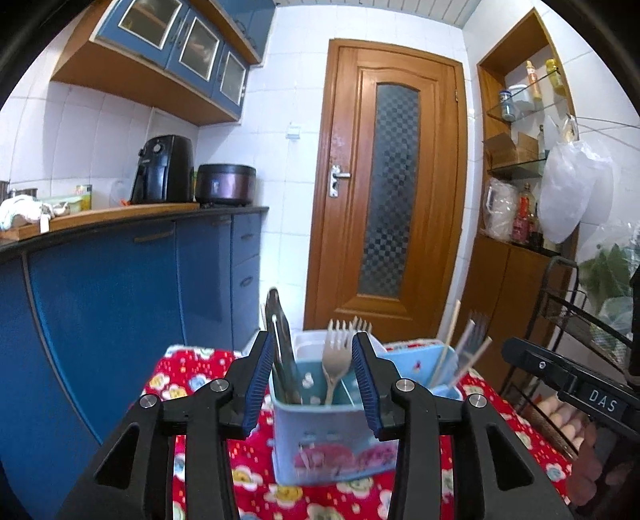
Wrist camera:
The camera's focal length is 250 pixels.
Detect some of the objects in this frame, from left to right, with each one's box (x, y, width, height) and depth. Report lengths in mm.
- black air fryer: [130, 135, 64, 69], 720 mm
- metal tongs: [264, 288, 38, 116], 192 mm
- light blue utensil holder: [270, 345, 192, 141], 163 mm
- brown wooden door: [305, 42, 162, 299], 1272 mm
- metal fork: [322, 320, 32, 86], 209 mm
- white plastic bag: [483, 178, 35, 64], 926 mm

